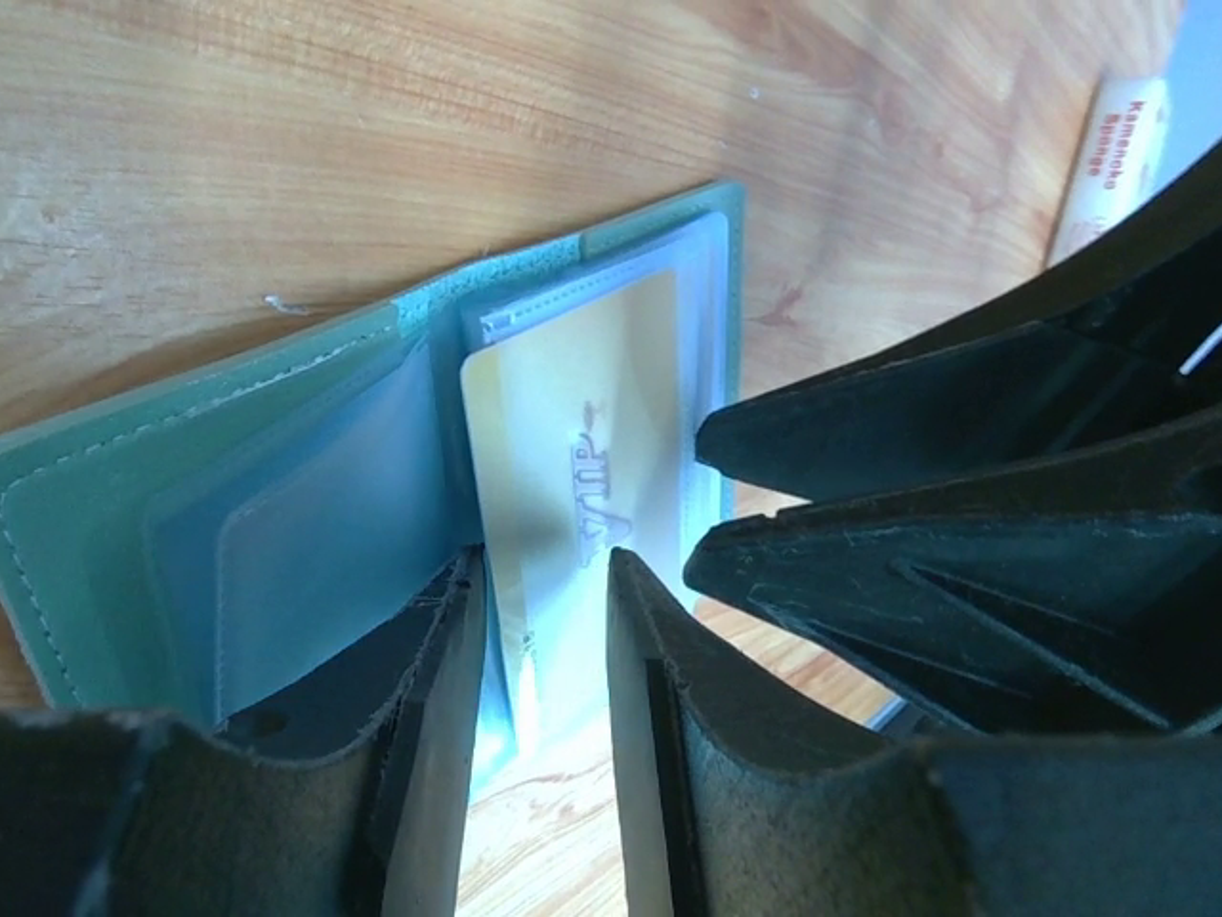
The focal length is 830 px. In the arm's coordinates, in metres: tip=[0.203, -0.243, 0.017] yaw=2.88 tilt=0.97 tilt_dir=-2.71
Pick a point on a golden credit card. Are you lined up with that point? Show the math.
Golden credit card: at (575, 430)
Going straight down, the gripper lands at: (533, 560)
Gap right in the image ≈ 0.009 m
Gap up in the image ≈ 0.023 m
Image right, in the arm's axes = (cos(yaw), sin(yaw)) = (cos(2.88), sin(2.88)) = (-0.966, 0.259)
Image up, in the arm's axes = (-sin(yaw), cos(yaw)) = (-0.259, -0.966)
Move = gap right · image right + gap up · image up = 0.009 · (-0.966, 0.259) + 0.023 · (-0.259, -0.966) = (-0.015, -0.020) m
Target = tip + move = (0.203, -0.243) + (-0.015, -0.020) = (0.188, -0.263) m
Distance to move = √((-0.015)² + (-0.020)²) = 0.025 m
Lined up (within 0.02 m)? 0.025 ≥ 0.02, so no
